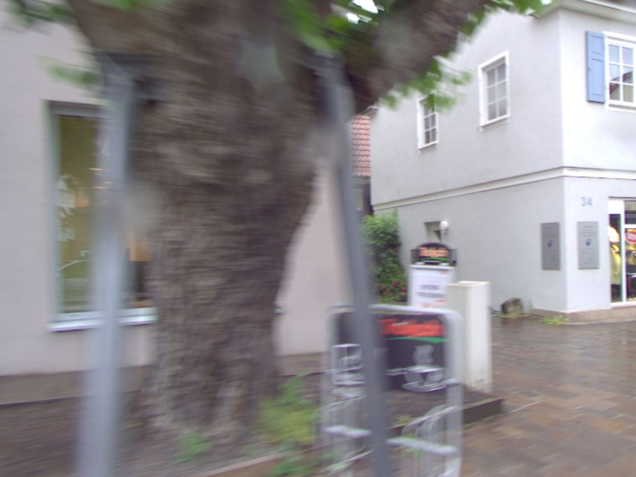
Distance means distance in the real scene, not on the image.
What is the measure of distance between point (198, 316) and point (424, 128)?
13237mm

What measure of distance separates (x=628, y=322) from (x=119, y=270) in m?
10.9

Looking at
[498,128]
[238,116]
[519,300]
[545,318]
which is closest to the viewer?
[238,116]

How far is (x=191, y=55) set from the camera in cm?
229

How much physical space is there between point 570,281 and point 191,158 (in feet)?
30.8

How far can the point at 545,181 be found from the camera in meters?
10.8

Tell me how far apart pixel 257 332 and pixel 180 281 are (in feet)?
12.5

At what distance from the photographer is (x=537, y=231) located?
36.2ft

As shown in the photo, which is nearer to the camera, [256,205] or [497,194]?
[256,205]

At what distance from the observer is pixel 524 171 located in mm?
11331

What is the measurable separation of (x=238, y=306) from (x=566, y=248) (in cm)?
863

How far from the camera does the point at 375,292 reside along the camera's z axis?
287 centimetres

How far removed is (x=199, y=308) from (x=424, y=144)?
13.1m

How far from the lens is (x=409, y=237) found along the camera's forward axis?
1663 centimetres

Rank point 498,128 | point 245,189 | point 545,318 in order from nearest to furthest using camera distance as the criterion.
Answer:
1. point 245,189
2. point 545,318
3. point 498,128

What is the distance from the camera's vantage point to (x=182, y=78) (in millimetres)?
2382

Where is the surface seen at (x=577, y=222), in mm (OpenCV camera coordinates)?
(5029, -307, 10309)

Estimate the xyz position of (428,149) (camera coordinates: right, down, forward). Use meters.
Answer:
(3.06, -2.37, 15.21)

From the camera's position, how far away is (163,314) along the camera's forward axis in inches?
139

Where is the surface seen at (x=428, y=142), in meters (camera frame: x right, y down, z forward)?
(3.08, -2.58, 15.35)

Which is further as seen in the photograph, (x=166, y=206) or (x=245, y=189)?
(x=166, y=206)

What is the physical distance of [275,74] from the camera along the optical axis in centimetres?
251
